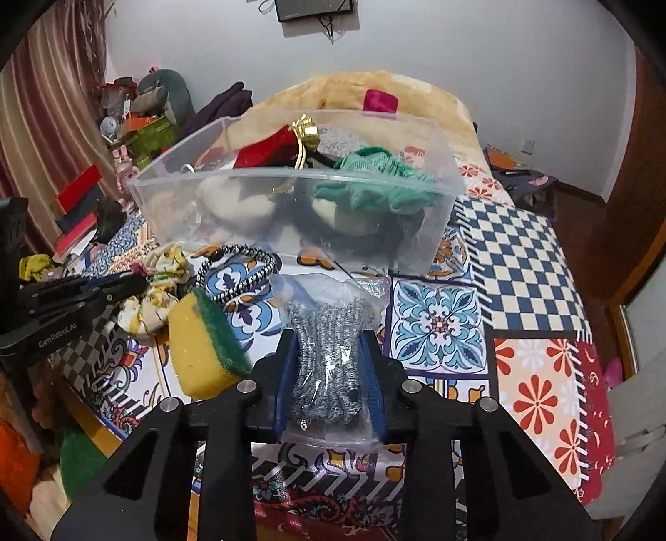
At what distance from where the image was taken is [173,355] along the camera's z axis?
11.0 cm

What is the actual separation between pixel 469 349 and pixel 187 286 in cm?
20.6

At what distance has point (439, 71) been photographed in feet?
3.068

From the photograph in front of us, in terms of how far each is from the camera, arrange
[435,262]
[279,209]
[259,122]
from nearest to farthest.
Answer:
[279,209], [435,262], [259,122]

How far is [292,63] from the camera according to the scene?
1068mm

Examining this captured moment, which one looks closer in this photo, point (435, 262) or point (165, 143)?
point (435, 262)

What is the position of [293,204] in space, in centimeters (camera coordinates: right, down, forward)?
(-2.0, -4.4, 15.3)

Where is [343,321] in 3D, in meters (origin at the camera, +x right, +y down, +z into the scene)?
(0.009, 0.022, 0.125)

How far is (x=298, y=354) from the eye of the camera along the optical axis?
0.371ft

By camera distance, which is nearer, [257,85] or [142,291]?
[142,291]

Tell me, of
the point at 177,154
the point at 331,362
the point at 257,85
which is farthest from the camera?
the point at 257,85

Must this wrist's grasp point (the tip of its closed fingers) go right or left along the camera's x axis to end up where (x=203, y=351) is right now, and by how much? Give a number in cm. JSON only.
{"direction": "left", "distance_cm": 5.9}

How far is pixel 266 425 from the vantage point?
0.206ft

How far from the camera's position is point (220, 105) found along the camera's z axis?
71.0 centimetres

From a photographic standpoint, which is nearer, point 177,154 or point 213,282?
point 213,282

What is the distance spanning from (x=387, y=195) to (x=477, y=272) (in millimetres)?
102

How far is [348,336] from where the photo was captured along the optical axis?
0.119 m

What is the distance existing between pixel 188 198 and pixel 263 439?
17.2cm

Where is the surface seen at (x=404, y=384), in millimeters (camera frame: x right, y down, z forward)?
(26, 35, 76)

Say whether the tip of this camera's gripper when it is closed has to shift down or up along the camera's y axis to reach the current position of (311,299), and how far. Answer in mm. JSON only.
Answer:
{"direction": "up", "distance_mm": 24}

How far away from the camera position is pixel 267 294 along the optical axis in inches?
6.87

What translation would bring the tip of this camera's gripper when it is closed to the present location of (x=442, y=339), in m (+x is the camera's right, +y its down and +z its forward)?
(0.071, 0.002, 0.014)

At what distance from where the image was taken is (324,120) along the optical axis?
0.245 metres

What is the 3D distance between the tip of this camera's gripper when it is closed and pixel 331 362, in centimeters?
1.8

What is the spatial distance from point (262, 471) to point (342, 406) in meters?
0.057

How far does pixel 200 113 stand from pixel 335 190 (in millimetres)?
926

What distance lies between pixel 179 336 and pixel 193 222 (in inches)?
4.31
